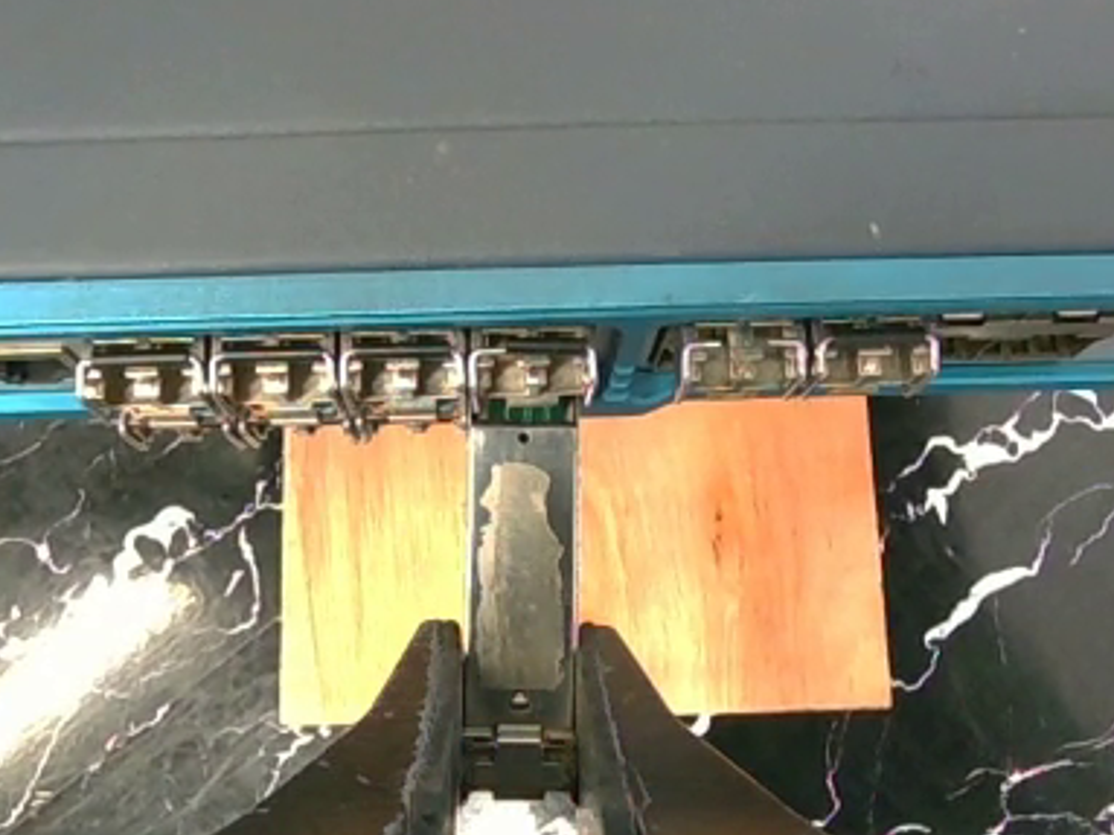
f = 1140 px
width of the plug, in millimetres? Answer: 13
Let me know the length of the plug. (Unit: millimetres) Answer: 42
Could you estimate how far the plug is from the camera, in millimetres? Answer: 135
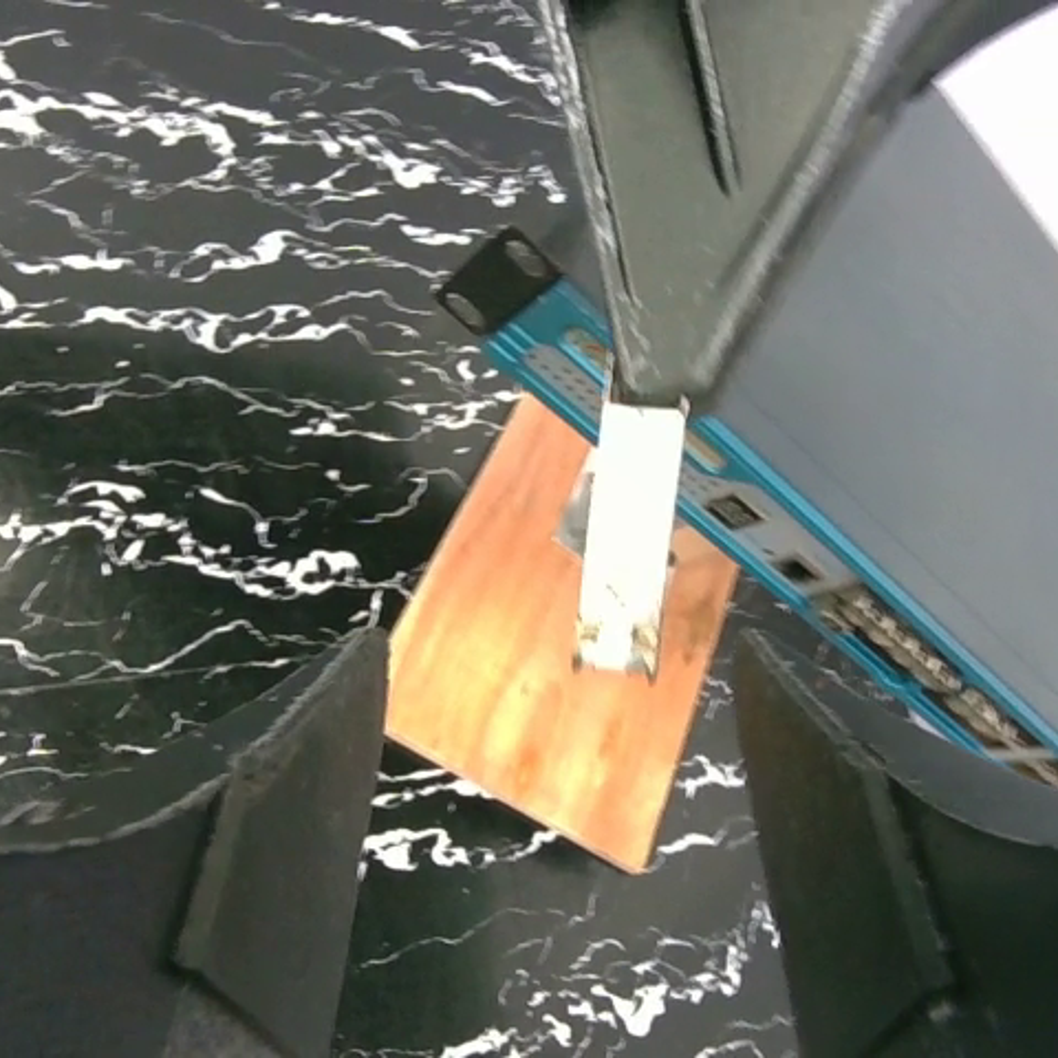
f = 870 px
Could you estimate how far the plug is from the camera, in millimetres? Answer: 143
